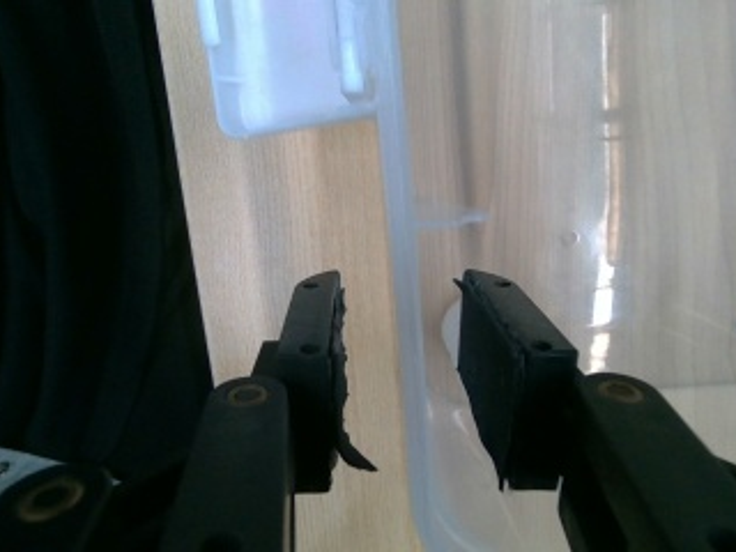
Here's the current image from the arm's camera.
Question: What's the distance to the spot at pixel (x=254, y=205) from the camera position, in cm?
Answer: about 20.7 cm

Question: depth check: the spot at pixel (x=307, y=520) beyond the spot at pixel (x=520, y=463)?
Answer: yes

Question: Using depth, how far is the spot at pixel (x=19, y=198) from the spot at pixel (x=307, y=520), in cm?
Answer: about 19.3 cm

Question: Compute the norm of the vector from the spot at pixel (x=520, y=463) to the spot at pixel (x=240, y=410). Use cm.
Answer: about 4.3 cm

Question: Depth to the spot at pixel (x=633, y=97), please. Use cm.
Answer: about 19.7 cm

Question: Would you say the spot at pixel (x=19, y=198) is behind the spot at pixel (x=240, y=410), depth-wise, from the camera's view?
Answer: yes

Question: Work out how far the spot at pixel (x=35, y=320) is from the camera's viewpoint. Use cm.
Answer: about 22.7 cm

